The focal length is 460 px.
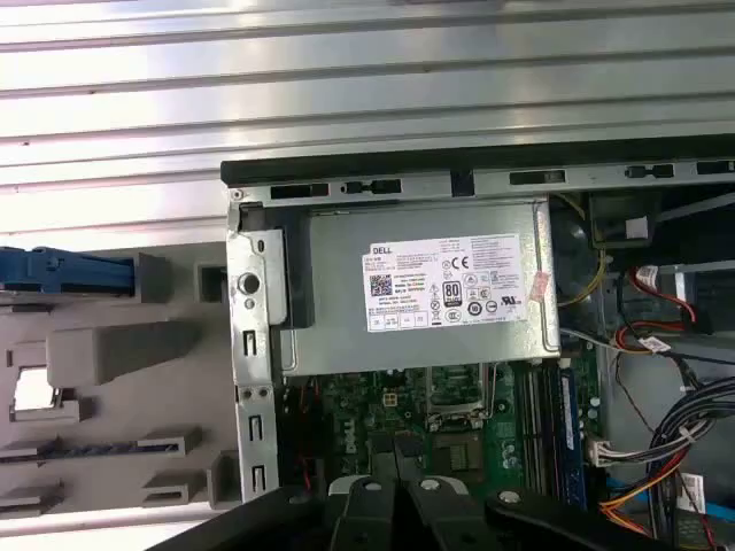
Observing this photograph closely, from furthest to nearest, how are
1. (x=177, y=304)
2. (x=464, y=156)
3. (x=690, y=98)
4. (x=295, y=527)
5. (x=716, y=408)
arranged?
(x=690, y=98) → (x=177, y=304) → (x=716, y=408) → (x=464, y=156) → (x=295, y=527)

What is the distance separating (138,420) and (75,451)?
5.0cm

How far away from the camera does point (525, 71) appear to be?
0.39 meters

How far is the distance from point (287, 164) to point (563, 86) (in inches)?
11.72

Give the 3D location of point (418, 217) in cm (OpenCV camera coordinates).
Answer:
(2.6, -3.1, 22.1)

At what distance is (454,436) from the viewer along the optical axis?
0.36 meters

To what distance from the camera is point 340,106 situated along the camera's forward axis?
0.38 meters

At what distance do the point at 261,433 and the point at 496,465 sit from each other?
0.751 ft

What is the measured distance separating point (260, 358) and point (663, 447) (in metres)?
0.29

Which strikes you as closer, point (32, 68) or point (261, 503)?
point (261, 503)

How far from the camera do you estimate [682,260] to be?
288 millimetres

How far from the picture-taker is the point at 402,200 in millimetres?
212

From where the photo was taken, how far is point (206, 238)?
1.236 feet

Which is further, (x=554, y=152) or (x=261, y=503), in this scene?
(x=554, y=152)

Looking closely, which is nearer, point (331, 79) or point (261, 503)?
point (261, 503)

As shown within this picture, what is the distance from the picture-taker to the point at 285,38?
38.5cm

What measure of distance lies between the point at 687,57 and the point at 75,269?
1.657 ft

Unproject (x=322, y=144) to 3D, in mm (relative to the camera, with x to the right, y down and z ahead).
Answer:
(-36, -115, 383)

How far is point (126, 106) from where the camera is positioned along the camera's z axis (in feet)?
1.25

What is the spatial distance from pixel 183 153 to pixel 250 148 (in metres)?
0.06

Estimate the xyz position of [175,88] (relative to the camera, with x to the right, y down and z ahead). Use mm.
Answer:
(-160, -162, 382)

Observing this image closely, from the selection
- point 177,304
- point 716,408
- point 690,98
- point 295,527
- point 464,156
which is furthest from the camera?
point 690,98

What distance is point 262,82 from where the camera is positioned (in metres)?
0.38
